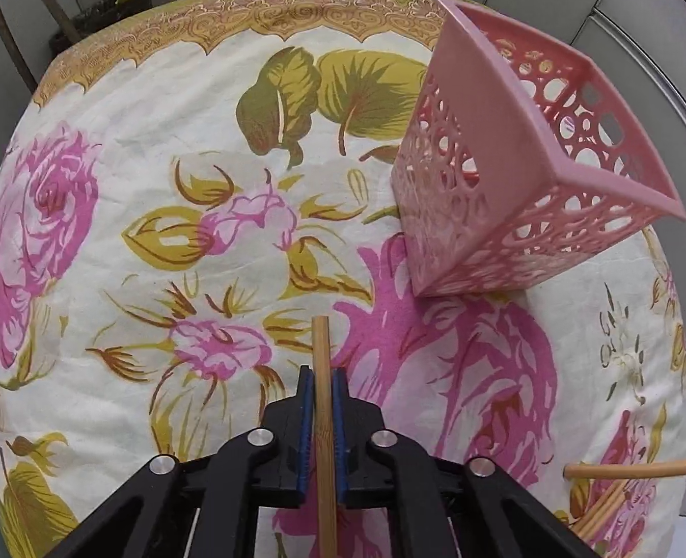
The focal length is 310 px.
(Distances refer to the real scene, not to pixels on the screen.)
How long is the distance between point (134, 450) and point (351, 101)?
225mm

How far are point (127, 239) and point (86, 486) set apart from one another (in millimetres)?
131

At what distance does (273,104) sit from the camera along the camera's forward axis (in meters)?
0.17

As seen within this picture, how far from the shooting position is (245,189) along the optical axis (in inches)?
5.83

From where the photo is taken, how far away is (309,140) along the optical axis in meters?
0.16

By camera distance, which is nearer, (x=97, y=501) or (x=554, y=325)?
(x=97, y=501)

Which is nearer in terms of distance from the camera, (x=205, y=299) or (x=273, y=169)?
(x=205, y=299)

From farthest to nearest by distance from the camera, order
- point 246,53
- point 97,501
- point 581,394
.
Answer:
point 246,53
point 581,394
point 97,501

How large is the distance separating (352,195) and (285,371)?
8.9 centimetres

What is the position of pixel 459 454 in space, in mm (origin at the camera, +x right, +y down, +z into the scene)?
(54, 77, 118)

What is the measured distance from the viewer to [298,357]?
126 millimetres

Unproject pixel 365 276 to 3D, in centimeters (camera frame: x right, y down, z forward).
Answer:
(1.0, -0.1, 14.1)

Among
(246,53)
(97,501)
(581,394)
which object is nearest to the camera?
(97,501)

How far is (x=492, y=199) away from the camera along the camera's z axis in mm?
70

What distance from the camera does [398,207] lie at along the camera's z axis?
15.4 cm

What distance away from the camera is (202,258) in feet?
0.44

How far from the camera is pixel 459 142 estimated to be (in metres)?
0.08

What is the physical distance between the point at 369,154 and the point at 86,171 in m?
0.18

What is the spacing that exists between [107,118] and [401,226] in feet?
0.70

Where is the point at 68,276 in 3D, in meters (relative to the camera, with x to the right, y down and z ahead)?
(-0.148, -0.005, 0.122)

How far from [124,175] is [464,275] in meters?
0.18

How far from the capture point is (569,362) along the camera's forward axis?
137mm

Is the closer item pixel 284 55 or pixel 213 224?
pixel 213 224
